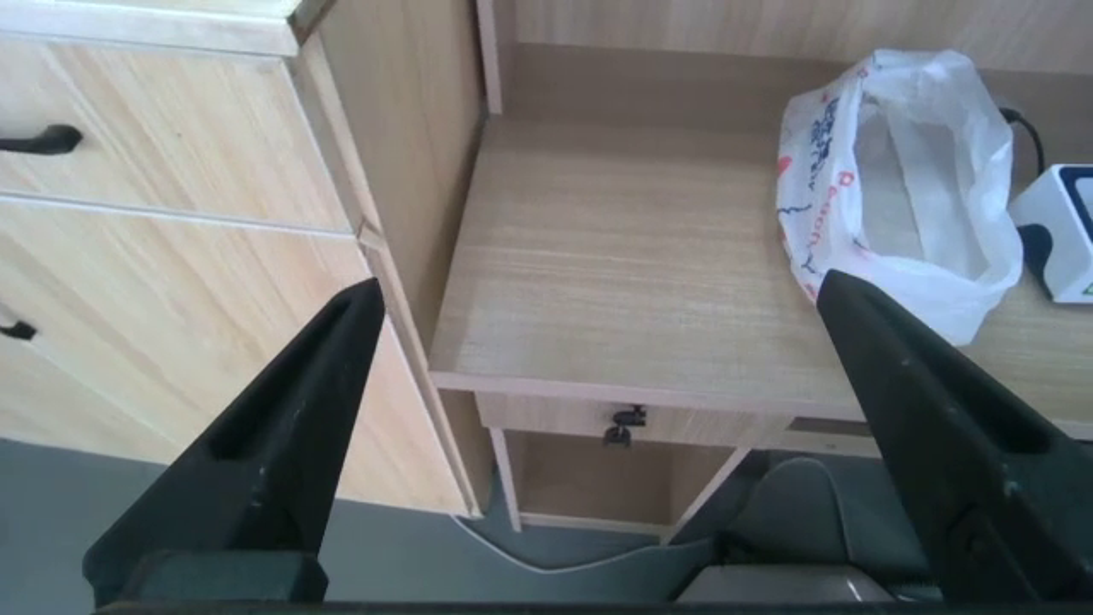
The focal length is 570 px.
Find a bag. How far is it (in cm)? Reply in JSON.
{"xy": [897, 137], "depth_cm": 61.1}
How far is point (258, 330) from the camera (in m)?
0.527
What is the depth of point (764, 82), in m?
0.683
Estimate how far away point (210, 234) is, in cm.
41.6
